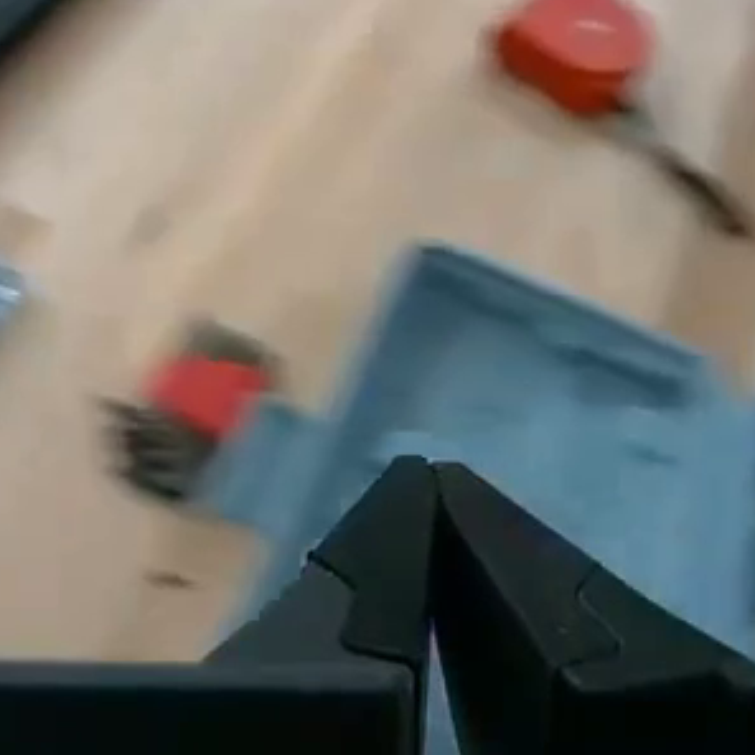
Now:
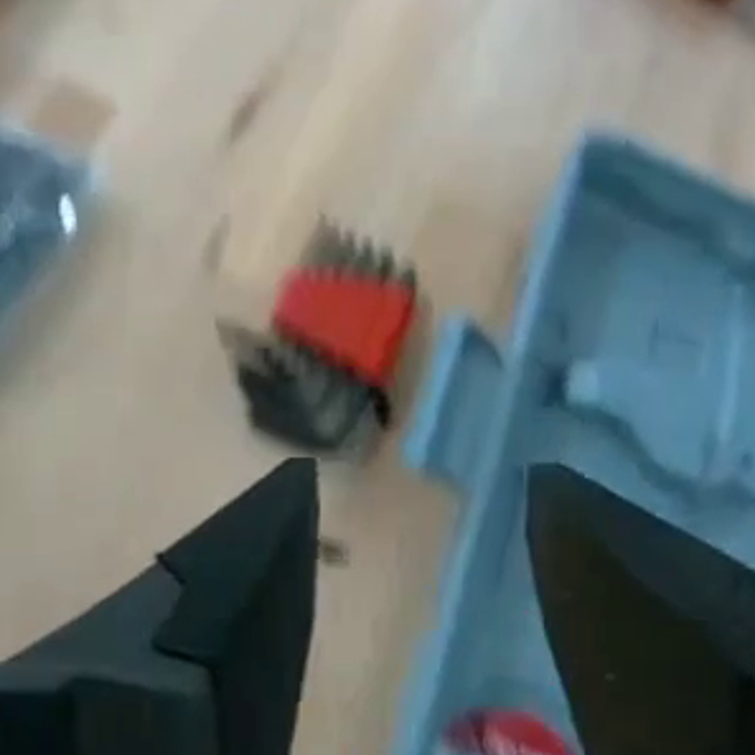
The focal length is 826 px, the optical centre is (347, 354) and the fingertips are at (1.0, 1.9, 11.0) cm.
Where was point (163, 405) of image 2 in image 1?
[52, 464]
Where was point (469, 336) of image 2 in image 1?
[284, 410]
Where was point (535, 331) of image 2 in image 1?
[357, 405]
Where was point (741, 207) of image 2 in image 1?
[559, 302]
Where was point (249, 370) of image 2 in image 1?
[127, 438]
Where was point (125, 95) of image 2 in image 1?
[54, 214]
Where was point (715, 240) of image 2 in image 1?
[539, 329]
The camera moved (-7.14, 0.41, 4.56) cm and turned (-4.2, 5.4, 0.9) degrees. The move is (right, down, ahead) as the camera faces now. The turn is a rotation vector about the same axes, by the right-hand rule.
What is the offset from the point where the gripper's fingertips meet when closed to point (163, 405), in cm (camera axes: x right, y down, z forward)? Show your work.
Match in image 1: (52, 464)
Lens distortion: small
Without the rotation = (52, 464) rotated by (4.2, -5.4, -0.9) degrees = (-35, 411)
Shift in x = -35 - 163 = -198 px
Pixels from centre = -35 - 347 = -382 px
Depth = (focal length * move right - pixels from centre * move ahead) / shift = (826 * (-7.14) - (-382) * 4.56) / (-198) = (-5897.64 - (-1741.92)) / (-198) = -4155.72 / (-198) = 21.0 cm
Right of the camera = (x - centre x) * depth / focal length = (163 - 347) * 21.0 / 826 = -4.7 cm
Down from the camera = (y - centre y) * depth / focal length = (405 - 354) * 21.0 / 826 = 1.3 cm
From the fingertips = (right, down, depth) - fingertips = (-4.7, 1.3, 21.0) - (1.0, 1.9, 11.0) = (-5.7, -0.6, 10.0) cm
Between the fingers? no
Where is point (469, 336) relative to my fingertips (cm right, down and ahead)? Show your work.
Match in image 1: (284, 410)
Lens distortion: small
Without the rotation = (284, 410) rotated by (4.2, -5.4, -0.9) degrees = (206, 351)
Shift in x = 206 - 469 = -263 px
Pixels from centre = 206 - 347 = -141 px
Depth = (focal length * move right - pixels from centre * move ahead) / shift = (826 * (-7.14) - (-141) * 4.56) / (-263) = (-5897.64 - (-642.96)) / (-263) = -5254.68 / (-263) = 20.0 cm
Right of the camera = (x - centre x) * depth / focal length = (469 - 347) * 20.0 / 826 = 3.0 cm
Down from the camera = (y - centre y) * depth / focal length = (336 - 354) * 20.0 / 826 = -0.4 cm
From the fingertips = (right, down, depth) - fingertips = (3.0, -0.4, 20.0) - (1.0, 1.9, 11.0) = (2.0, -2.3, 9.0) cm
Between the fingers? no
